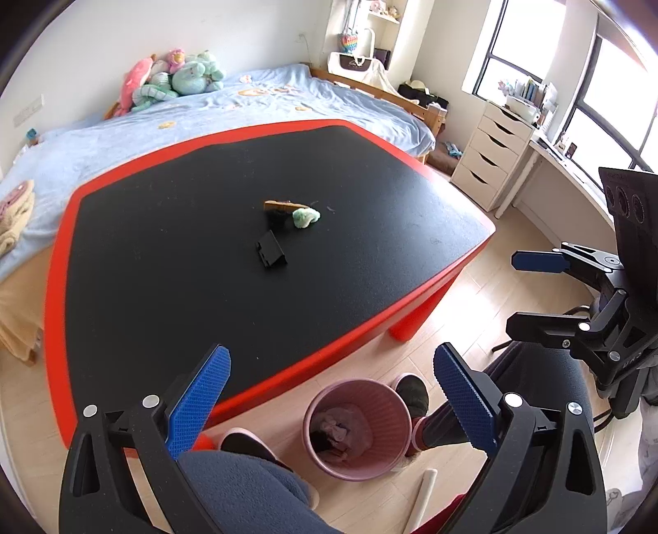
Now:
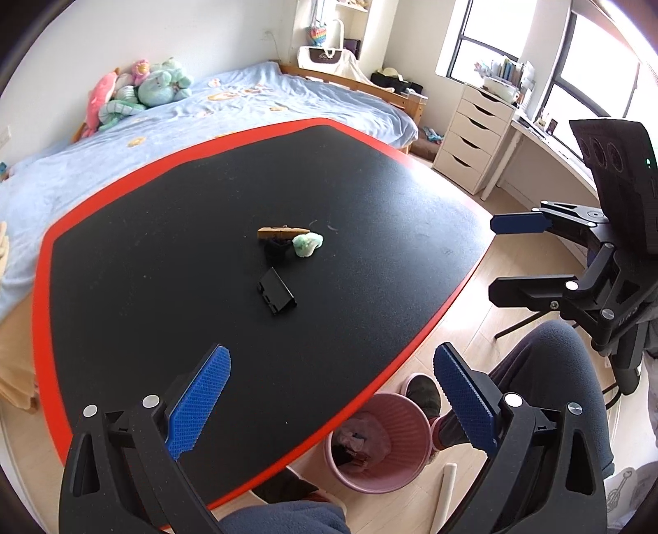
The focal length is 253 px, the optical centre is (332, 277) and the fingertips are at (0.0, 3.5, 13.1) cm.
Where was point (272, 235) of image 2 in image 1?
[276, 207]
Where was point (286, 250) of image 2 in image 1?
[285, 220]
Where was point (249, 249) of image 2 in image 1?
[254, 216]
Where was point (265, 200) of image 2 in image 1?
[276, 181]
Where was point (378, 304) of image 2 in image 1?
[360, 274]
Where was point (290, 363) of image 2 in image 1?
[272, 309]
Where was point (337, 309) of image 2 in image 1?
[322, 272]
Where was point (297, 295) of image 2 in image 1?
[289, 256]
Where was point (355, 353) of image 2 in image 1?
[332, 311]
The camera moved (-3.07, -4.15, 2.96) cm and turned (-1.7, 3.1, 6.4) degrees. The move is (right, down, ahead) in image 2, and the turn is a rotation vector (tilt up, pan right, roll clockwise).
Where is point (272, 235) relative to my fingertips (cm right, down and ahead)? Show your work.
Same point in image 1: (276, 207)
Lens distortion: small
Corrected for the turn = (276, 207) rotated by (1.7, -3.1, -6.4) degrees = (253, 205)
Parallax in y = 205 − 235 = -30 px
Pixels from centre = 205 − 277 = -72 px
Depth = (focal length × move down − pixels from centre × move ahead) ÷ parallax = (253 × (-4.15) − (-72) × 2.96) ÷ (-30) = (-1049.95 − (-213.12)) ÷ (-30) = -836.83 ÷ (-30) = 27.9 cm
Right of the camera ≈ -6.8 cm
Down from the camera ≈ -4.7 cm
Offset = (right, down, depth) − fingertips = (-6.8, -4.7, 27.9) − (0.0, 3.5, 13.1) = (-6.8, -8.2, 14.8) cm
Between the fingers? no
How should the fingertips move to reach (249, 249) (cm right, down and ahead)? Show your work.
Same point in image 1: (254, 216)
Lens distortion: small
Corrected for the turn = (254, 216) rotated by (1.7, -3.1, -6.4) degrees = (231, 217)
Parallax in y = 217 − 249 = -32 px
Pixels from centre = 217 − 277 = -60 px
Depth = (focal length × move down − pixels from centre × move ahead) ÷ parallax = (253 × (-4.15) − (-60) × 2.96) ÷ (-32) = (-1049.95 − (-177.6)) ÷ (-32) = -872.35 ÷ (-32) = 27.3 cm
Right of the camera ≈ -9.3 cm
Down from the camera ≈ -3.1 cm
Offset = (right, down, depth) − fingertips = (-9.3, -3.1, 27.3) − (0.0, 3.5, 13.1) = (-9.3, -6.6, 14.2) cm
Between the fingers? no
